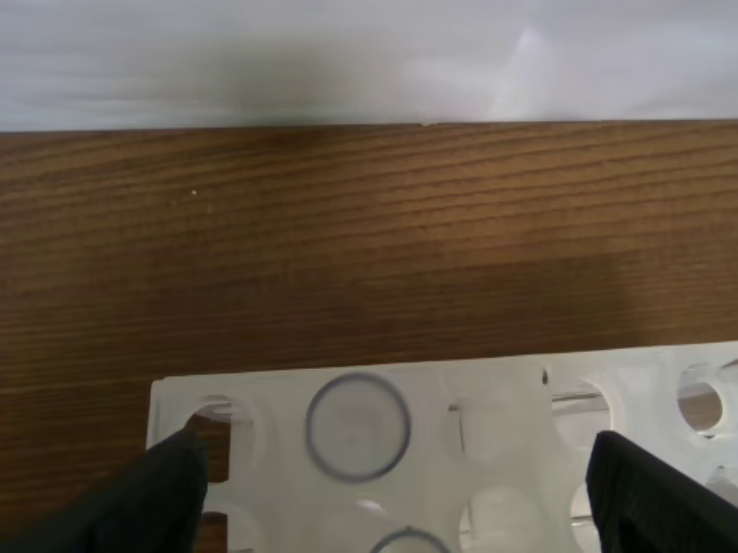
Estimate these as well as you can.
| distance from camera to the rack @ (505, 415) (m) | 0.119 |
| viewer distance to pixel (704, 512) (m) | 0.061 |
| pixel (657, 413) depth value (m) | 0.121 |
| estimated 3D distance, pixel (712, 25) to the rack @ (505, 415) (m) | 0.211 |
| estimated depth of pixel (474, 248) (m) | 0.236 |
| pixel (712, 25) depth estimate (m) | 0.213 |
